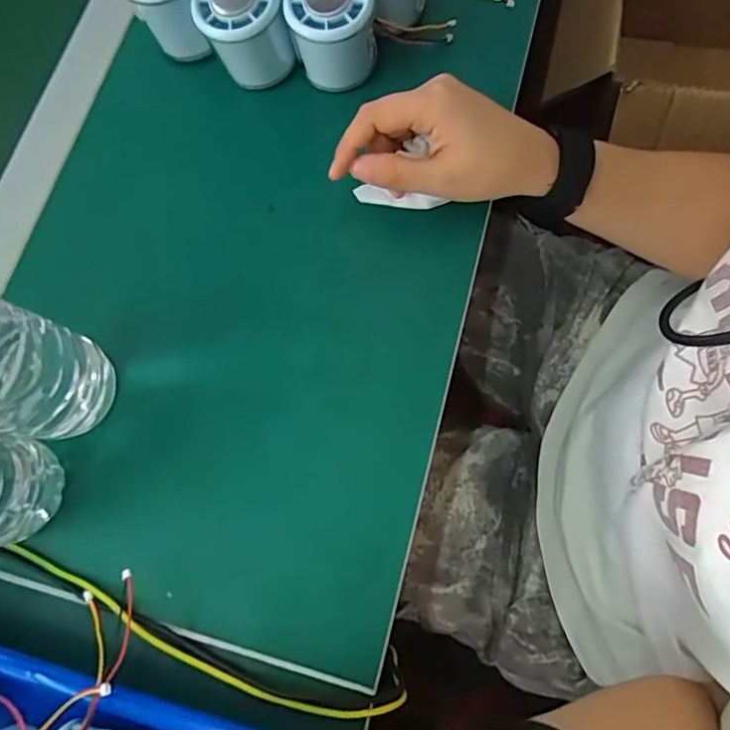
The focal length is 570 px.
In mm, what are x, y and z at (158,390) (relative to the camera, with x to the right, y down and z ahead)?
(-127, 14, 357)

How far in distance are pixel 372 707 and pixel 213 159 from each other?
363 mm

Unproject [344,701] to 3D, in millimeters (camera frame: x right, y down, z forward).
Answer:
(-10, 176, 311)

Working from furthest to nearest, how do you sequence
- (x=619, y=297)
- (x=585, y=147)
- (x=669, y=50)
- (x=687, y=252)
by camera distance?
(x=669, y=50), (x=619, y=297), (x=687, y=252), (x=585, y=147)

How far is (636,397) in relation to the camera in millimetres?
405

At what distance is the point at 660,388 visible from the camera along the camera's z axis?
365 millimetres

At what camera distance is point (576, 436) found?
0.44m

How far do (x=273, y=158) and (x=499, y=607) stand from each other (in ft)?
1.27

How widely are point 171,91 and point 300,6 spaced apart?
12.2cm

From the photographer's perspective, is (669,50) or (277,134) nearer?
(277,134)

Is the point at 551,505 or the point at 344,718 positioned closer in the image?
the point at 344,718

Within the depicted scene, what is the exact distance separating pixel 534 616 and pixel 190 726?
27.4 centimetres

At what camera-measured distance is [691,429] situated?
350mm

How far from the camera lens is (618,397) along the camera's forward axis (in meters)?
0.42

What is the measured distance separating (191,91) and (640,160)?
327mm

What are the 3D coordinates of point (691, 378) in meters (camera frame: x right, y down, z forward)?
(0.204, 0.008, 0.347)

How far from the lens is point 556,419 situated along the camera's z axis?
464mm

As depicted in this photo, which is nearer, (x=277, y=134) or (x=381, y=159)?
(x=381, y=159)

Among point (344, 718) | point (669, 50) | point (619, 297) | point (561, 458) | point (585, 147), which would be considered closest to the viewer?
point (344, 718)

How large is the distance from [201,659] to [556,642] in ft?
0.91

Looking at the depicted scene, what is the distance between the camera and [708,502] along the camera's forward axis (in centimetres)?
25.9

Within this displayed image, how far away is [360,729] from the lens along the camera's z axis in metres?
0.30

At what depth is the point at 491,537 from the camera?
461 millimetres
